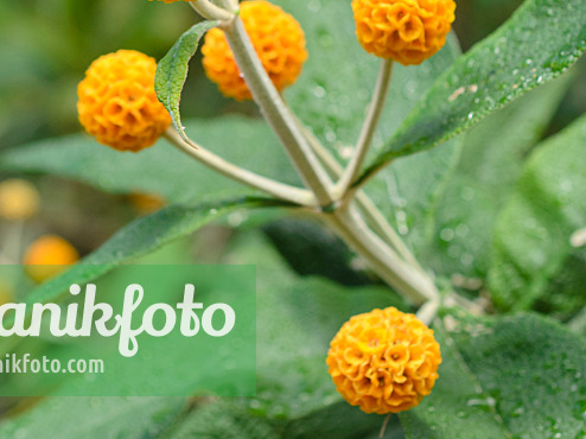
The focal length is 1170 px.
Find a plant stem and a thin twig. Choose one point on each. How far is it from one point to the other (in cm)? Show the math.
Plant stem: at (250, 62), depth ≈ 19.6 cm
Thin twig: at (242, 173), depth ≈ 21.3 cm
Gap across the image ≈ 2.0 cm
Depth gap = 21.3 - 19.6 = 1.7 cm
Straight-line distance = sqrt(gap across the image^2 + depth gap^2) = sqrt(2.0^2 + 1.7^2) = 2.6 cm
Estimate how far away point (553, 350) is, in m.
0.206
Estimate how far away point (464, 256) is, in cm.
25.6
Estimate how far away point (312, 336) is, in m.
0.237
